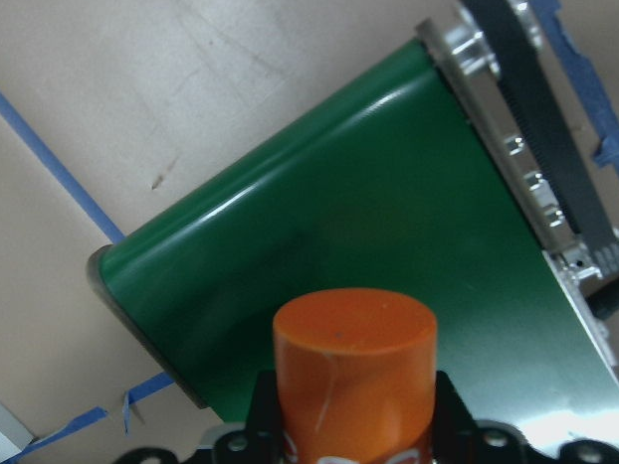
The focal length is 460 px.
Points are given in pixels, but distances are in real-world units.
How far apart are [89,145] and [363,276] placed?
0.172 meters

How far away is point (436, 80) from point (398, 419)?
0.311 feet

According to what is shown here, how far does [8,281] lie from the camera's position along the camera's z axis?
30.1 cm

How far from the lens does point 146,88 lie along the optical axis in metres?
0.228

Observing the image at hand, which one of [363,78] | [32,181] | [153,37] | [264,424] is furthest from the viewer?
[32,181]

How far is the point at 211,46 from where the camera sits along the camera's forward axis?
8.41 inches

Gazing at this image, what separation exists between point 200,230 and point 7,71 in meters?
0.161

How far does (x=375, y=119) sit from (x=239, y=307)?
87mm

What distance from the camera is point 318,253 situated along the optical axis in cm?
16.3

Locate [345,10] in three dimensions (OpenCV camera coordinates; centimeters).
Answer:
(1.6, -9.5, 19.6)

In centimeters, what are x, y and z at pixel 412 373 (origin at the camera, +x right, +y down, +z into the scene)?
(2.6, 3.5, 11.4)

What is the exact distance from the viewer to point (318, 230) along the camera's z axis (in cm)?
16.0

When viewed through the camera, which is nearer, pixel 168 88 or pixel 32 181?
pixel 168 88

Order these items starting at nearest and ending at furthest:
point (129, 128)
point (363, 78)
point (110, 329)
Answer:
point (363, 78)
point (129, 128)
point (110, 329)

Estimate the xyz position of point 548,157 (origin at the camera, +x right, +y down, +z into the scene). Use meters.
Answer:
(0.077, -0.024, 0.146)

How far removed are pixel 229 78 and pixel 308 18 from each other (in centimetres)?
4.6

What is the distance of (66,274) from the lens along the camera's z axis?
0.946 ft

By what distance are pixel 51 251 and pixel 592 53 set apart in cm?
30.2

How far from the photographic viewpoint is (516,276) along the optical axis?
0.508 feet

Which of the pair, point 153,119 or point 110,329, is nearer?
point 153,119

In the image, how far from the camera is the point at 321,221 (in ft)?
0.519

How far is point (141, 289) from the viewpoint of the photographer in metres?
0.181
